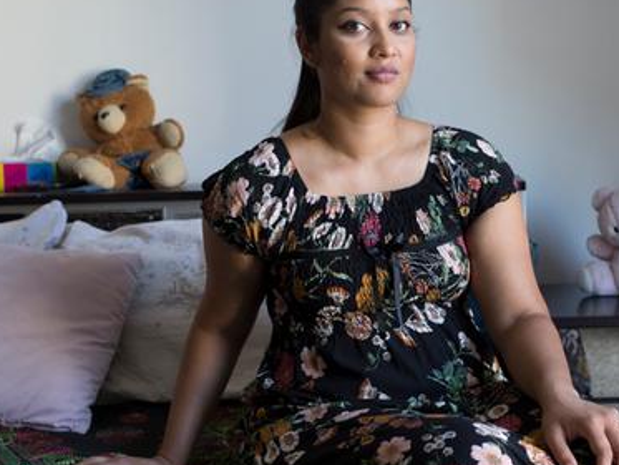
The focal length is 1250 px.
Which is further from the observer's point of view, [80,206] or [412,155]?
[80,206]

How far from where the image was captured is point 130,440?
198 centimetres

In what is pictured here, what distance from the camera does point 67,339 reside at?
2129mm

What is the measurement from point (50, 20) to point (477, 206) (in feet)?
4.81

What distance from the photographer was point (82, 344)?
83.8 inches

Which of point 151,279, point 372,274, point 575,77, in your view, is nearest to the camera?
point 372,274

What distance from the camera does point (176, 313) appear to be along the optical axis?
2237mm

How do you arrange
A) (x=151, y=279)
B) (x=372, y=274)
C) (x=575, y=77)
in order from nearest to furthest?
1. (x=372, y=274)
2. (x=151, y=279)
3. (x=575, y=77)

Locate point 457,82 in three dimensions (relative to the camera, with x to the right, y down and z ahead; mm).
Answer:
(326, -332, 2750)

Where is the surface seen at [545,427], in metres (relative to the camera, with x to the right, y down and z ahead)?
(0.27, 0.22, 1.40)

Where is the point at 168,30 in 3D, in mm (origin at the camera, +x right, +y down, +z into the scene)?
(-311, -447, 2822)

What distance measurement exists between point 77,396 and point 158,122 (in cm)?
93

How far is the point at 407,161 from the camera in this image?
1.73 meters

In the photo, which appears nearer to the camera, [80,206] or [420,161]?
[420,161]

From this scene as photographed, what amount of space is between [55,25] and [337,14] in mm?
1329

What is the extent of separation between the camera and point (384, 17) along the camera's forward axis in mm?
1666

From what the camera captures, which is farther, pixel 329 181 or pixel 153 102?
pixel 153 102

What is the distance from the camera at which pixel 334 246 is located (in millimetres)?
1676

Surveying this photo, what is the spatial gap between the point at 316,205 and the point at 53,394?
64cm

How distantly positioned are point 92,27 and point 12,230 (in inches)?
24.7

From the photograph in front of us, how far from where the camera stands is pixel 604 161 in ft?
8.98

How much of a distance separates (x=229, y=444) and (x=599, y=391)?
0.76m

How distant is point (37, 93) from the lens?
287cm
